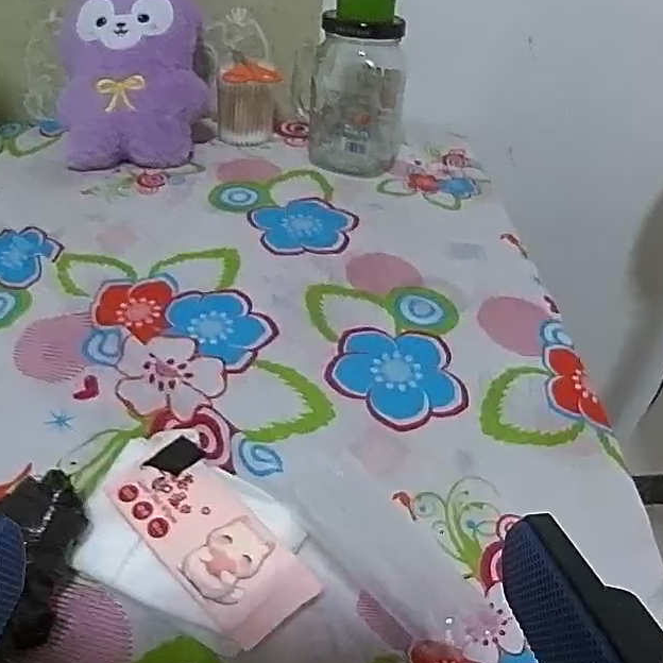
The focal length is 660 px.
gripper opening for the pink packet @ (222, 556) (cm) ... 3.9
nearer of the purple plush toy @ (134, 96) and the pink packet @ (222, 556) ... pink packet
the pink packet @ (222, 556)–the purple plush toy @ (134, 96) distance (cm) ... 43.6
